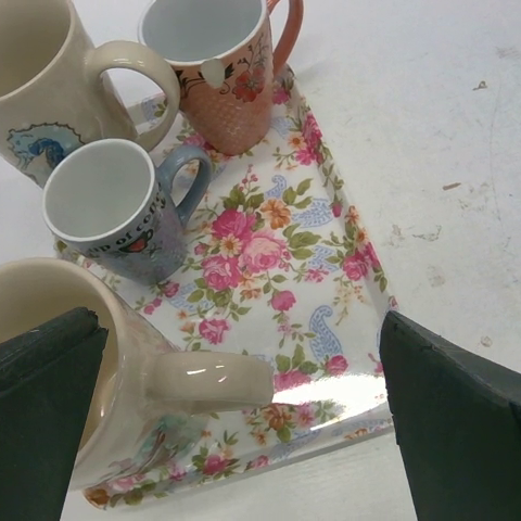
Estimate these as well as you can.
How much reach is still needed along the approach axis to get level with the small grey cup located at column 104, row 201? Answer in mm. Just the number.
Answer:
137
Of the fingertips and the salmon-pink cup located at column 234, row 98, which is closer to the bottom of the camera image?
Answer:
The fingertips.
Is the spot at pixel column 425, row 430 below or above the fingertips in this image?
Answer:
Below.
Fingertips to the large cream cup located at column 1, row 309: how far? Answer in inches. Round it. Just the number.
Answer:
5
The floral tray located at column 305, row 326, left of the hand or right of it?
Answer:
right
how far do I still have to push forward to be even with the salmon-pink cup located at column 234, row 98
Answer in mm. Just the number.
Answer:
190
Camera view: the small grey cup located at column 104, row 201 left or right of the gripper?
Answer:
left
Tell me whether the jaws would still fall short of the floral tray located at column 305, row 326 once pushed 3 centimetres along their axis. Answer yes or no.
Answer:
Yes.
